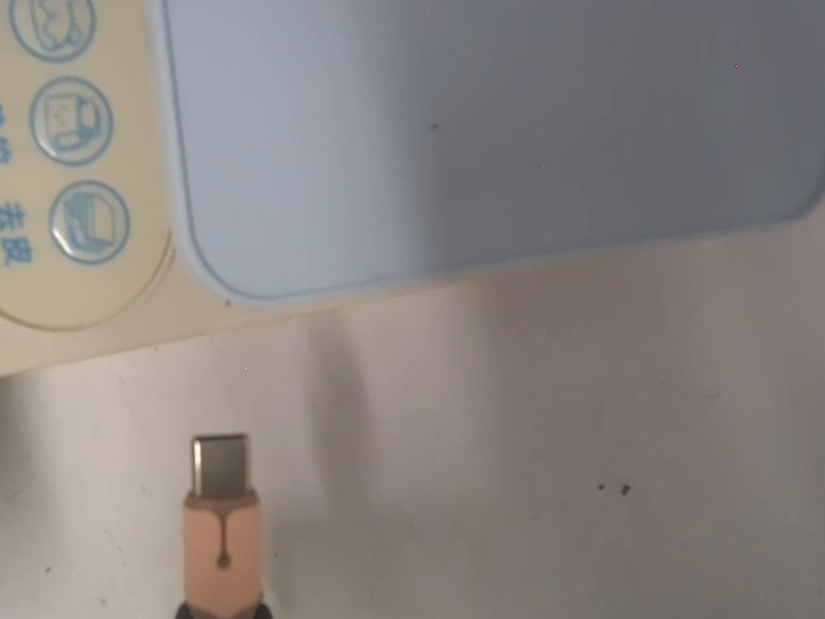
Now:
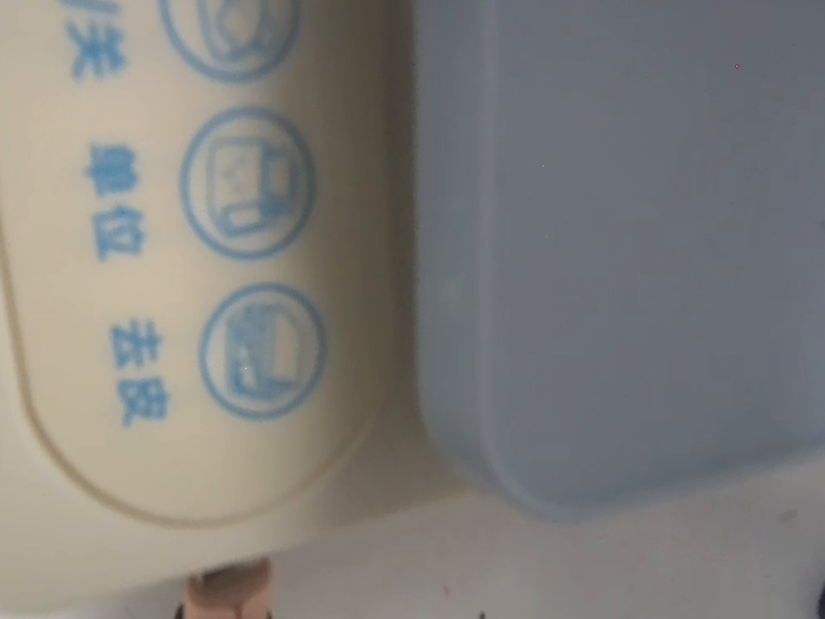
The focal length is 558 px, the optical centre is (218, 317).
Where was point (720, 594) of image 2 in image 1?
out of view
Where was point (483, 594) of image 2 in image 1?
out of view
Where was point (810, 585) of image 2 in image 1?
out of view
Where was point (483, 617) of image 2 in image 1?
out of view
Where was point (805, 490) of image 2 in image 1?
out of view
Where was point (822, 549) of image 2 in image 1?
out of view
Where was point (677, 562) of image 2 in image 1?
out of view
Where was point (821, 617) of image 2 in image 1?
out of view
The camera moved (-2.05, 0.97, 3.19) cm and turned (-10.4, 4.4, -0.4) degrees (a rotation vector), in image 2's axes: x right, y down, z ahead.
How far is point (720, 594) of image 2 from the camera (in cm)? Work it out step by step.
In image 1: out of view, so can't triangulate
Estimated depth ≈ 16.3 cm
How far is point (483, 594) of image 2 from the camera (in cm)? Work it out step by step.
In image 1: out of view, so can't triangulate
Estimated depth ≈ 13.1 cm
